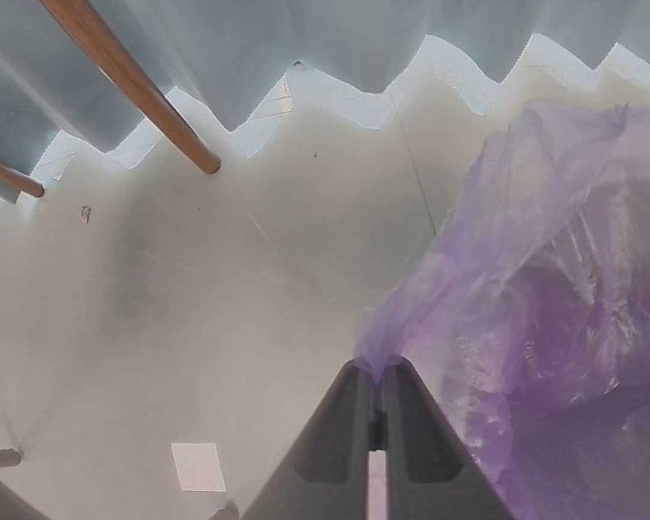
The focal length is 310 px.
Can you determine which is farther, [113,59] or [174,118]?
[174,118]

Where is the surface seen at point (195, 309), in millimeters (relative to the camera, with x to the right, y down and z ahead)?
(-154, 62, 370)

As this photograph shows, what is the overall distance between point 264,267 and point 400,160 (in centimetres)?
21.4

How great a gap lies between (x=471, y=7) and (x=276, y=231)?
1.247 ft

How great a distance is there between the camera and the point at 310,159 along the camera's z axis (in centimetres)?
39.0

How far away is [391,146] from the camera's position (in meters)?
0.379

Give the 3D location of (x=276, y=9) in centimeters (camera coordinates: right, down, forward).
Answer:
(-6.3, -26.9, 27.4)

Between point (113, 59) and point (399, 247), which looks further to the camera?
point (399, 247)

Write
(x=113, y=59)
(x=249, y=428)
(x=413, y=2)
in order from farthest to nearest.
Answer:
(x=249, y=428) → (x=413, y=2) → (x=113, y=59)

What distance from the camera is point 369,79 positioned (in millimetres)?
331

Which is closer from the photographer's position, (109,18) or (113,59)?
(113,59)

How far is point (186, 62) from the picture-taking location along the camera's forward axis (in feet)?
0.869

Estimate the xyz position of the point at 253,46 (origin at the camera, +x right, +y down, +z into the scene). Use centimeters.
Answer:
(-8.9, -23.6, 30.0)

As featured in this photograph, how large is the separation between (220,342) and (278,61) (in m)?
0.346

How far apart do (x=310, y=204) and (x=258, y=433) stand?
0.270m

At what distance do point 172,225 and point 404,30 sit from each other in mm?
379

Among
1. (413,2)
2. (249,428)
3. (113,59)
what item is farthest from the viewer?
(249,428)

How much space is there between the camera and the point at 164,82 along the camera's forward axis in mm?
392

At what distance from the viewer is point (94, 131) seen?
1.202 feet

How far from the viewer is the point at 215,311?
36.6 centimetres

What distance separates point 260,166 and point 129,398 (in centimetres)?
34.3

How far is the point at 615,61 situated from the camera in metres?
0.362

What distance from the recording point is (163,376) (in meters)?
0.359
